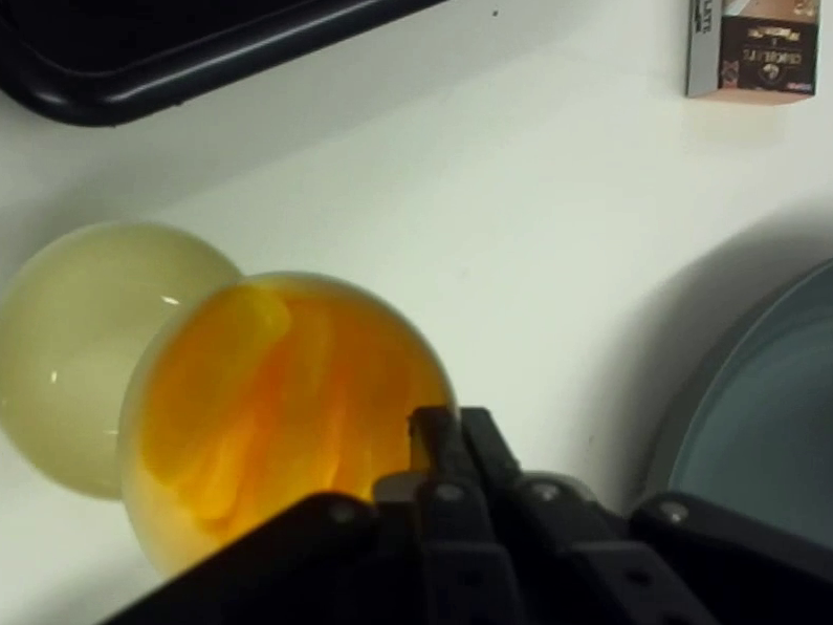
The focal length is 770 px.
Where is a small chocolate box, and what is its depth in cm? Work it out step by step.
Pixel: (770, 44)
Edges: (688, 38), (818, 44)
Size in the image = sqrt((818 - 688)**2 + (44 - 38)**2) = 130 px
True size ~ 5.3 cm
Depth = focal length * true size / size in the image = 770 * 5.3 / 130 = 31.4 cm
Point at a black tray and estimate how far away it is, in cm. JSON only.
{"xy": [220, 49], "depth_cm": 22.4}
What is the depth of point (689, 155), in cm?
32.2
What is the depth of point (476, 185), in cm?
29.4
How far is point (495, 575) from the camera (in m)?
0.10
